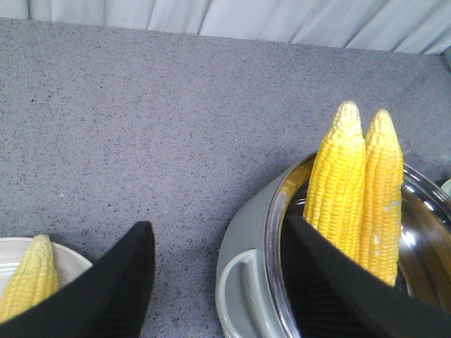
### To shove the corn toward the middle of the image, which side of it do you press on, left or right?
Right

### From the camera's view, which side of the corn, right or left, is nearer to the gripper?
Left

